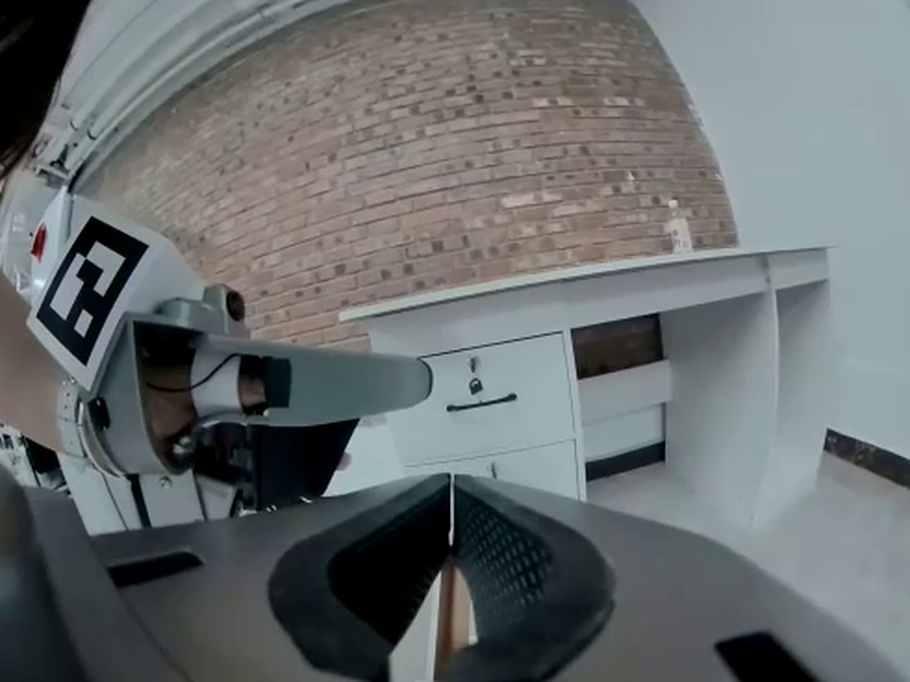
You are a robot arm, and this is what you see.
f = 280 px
The depth at the drawer seen at (501, 395) is 0.453 meters.
Along its longest axis, the drawer seen at (501, 395) measures 0.304 meters.
